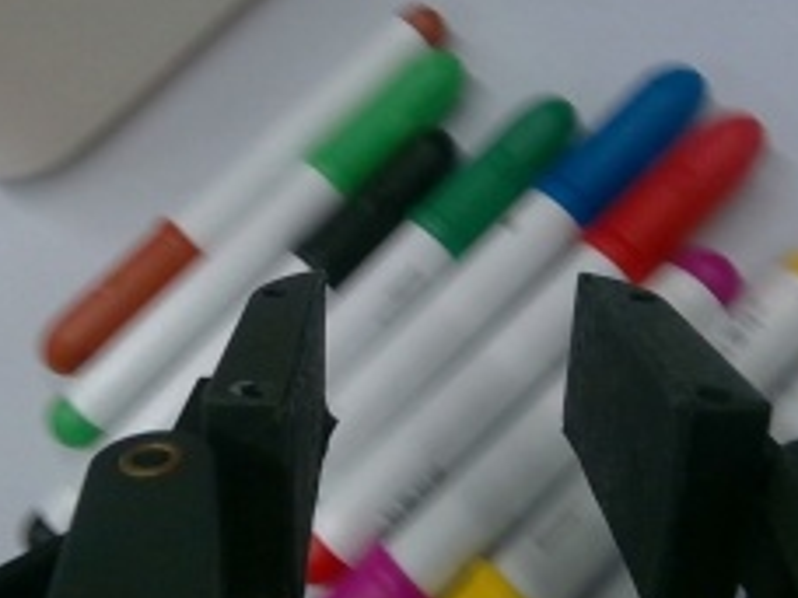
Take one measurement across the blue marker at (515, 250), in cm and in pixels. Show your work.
True size ~ 10.9 cm
Endpoints: (340, 420), (697, 75)
Size in the image = sqrt((697 - 340)**2 + (420 - 75)**2) = 496 px
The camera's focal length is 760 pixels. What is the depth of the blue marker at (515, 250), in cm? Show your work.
Depth = focal length * true size / size in the image = 760 * 10.9 / 496 = 16.7 cm
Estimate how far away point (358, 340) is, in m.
0.166
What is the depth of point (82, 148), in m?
0.226
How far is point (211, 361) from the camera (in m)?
0.171
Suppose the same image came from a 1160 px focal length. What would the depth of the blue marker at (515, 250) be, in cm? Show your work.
Depth = focal length * true size / size in the image = 1160 * 10.9 / 496 = 25.5 cm
